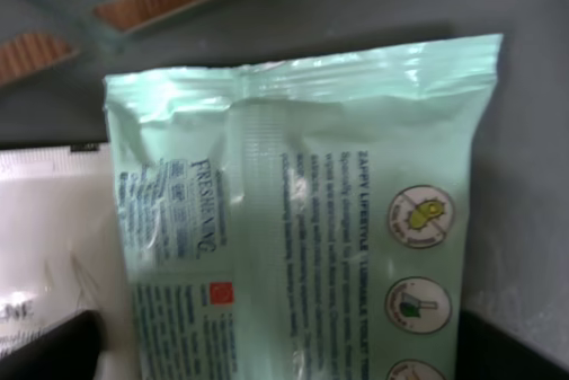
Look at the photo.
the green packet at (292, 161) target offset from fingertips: 0.6cm to the right; 4.6cm up; 0.2cm forward
